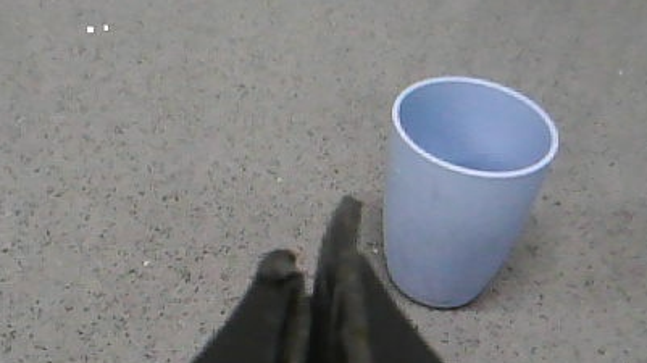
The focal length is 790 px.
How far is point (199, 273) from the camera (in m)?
0.421
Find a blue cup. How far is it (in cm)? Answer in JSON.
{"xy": [475, 144], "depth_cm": 42.0}
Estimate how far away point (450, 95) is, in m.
0.404
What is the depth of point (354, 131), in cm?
53.7
